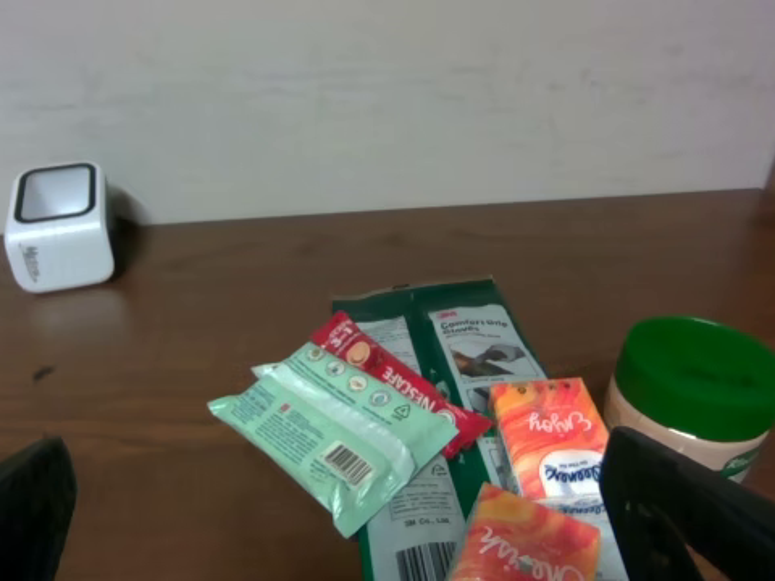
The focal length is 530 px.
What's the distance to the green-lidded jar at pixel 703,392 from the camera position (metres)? 0.235
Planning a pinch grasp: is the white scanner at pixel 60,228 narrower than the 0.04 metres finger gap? nope
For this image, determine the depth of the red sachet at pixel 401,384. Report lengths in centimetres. 33.1
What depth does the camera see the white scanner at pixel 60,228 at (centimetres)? 47.1
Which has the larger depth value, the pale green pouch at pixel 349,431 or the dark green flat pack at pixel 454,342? dark green flat pack
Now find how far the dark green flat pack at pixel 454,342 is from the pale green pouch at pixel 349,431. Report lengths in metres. 0.119
